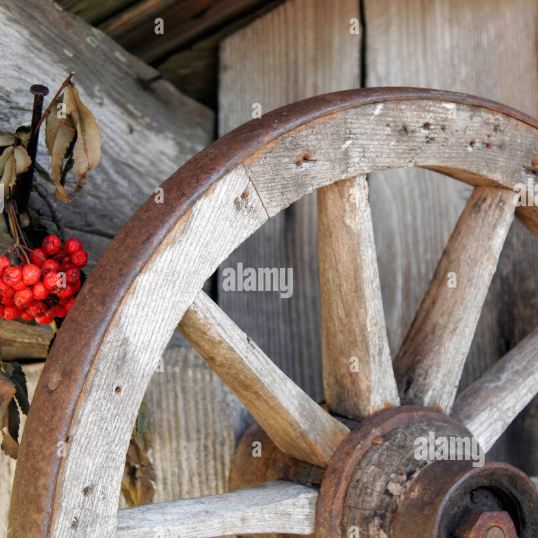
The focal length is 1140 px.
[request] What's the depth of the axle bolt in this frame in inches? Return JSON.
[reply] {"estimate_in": 22.0}
